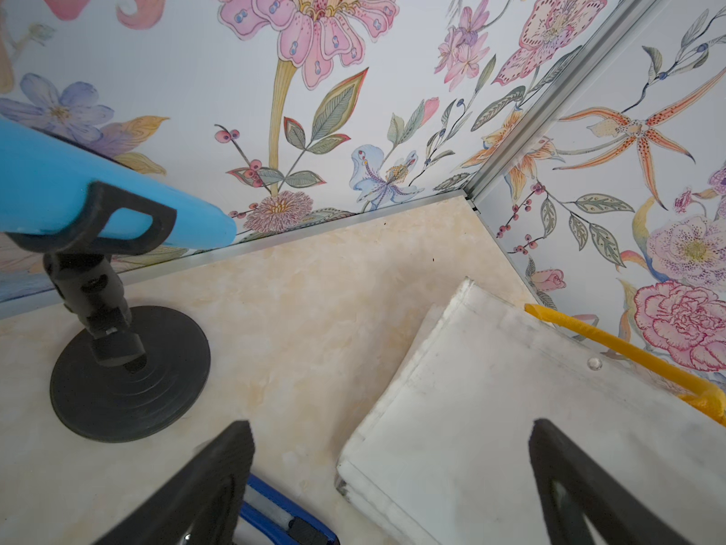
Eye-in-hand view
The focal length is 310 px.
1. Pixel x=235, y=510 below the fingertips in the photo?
Yes.
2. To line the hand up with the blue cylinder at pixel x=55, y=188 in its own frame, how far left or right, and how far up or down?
Left by 11.6 centimeters / up by 6.3 centimeters.
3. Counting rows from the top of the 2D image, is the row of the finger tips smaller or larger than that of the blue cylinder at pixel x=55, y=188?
Larger.
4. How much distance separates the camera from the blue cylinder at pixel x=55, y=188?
10.4 centimeters.
